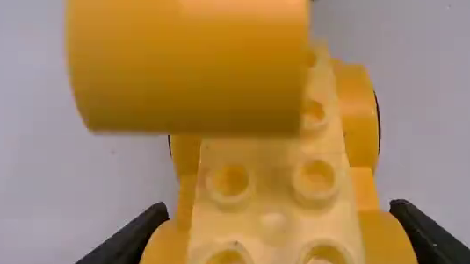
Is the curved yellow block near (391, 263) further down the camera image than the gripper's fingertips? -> yes
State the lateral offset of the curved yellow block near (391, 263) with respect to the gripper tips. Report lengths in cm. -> right 2.1
